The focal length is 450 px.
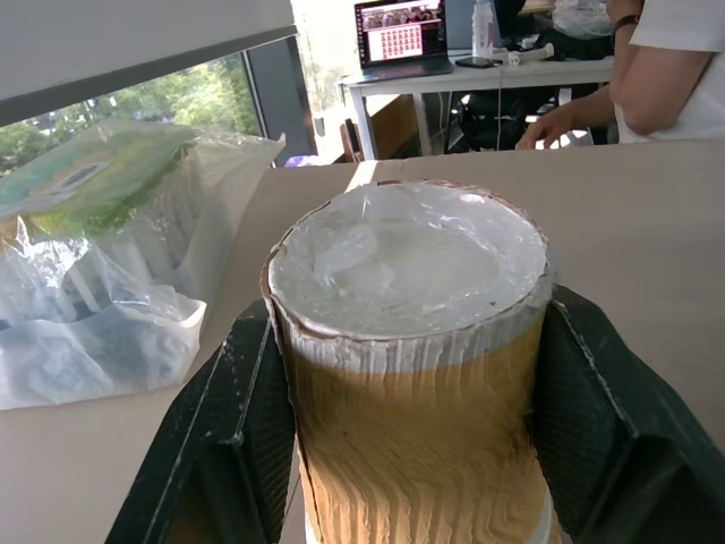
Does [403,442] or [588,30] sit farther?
[588,30]

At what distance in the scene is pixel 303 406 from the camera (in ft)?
0.253

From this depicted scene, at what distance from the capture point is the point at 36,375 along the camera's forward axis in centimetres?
27.3

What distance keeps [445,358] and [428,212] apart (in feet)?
0.139

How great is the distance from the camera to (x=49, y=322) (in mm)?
250

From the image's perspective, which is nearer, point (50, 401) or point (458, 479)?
point (458, 479)

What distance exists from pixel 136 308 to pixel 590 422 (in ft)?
0.816

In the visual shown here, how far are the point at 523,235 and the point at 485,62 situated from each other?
137.7 centimetres

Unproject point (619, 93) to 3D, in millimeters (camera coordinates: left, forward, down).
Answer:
(-435, 748, -308)

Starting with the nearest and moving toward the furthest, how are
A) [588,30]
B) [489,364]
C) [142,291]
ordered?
[489,364] → [142,291] → [588,30]

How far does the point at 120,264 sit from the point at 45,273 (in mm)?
37

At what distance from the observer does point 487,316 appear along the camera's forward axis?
65mm

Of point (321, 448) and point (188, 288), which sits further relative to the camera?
point (188, 288)

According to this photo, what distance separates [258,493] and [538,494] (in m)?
0.055

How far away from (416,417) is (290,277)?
3.3cm

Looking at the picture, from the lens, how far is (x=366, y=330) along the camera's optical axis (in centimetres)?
6.7

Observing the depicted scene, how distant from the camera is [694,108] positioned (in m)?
0.685

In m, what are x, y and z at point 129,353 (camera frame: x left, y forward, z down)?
(0.142, 0.270, 0.048)

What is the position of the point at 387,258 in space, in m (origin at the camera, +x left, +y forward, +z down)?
(-0.005, 0.087, -0.003)

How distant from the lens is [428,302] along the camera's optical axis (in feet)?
0.236

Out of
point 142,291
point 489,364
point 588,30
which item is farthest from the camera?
point 588,30

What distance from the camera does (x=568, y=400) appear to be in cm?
6.7

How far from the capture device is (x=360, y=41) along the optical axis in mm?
1315
